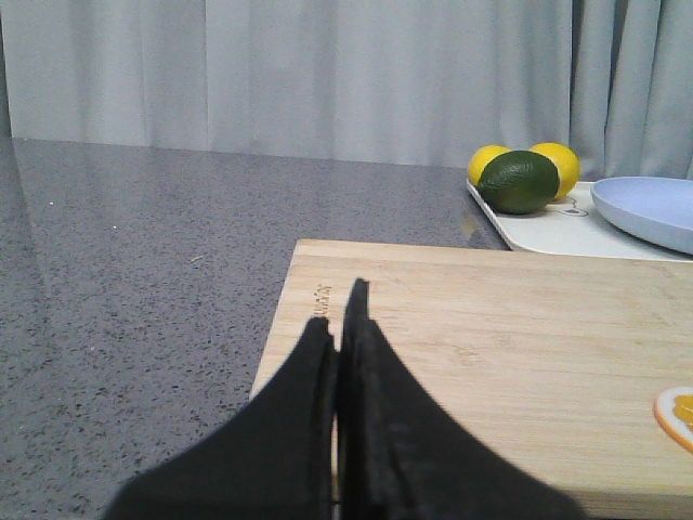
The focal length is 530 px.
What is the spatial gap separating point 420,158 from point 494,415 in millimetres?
586

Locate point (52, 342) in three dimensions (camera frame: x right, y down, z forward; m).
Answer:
(-0.162, 0.059, 0.294)

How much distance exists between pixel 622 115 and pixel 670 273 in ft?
1.42

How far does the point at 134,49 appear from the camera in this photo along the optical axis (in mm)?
730

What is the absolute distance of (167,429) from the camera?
0.24m

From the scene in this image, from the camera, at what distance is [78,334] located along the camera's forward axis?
30.4cm

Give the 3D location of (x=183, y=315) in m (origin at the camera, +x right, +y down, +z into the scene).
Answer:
(-0.102, 0.050, 0.330)

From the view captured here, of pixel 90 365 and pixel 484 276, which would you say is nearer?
pixel 90 365

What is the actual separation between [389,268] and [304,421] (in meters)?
0.30

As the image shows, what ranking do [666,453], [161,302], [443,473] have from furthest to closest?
[161,302]
[666,453]
[443,473]

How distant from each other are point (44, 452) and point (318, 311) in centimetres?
14.8

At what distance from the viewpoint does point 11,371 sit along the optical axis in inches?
10.57

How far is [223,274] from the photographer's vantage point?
0.39m

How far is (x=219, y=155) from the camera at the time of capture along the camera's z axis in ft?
2.53

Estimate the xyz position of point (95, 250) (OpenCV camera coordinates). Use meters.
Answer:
(-0.197, 0.012, 0.418)

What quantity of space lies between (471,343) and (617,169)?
2.025 ft

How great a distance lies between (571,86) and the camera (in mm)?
740

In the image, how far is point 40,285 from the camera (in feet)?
1.18

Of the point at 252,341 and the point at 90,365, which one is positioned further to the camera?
the point at 252,341

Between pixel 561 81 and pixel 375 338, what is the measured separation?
714 millimetres

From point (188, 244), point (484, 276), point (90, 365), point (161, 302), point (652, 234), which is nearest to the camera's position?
point (90, 365)

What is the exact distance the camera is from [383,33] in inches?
28.28

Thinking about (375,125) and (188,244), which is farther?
(375,125)
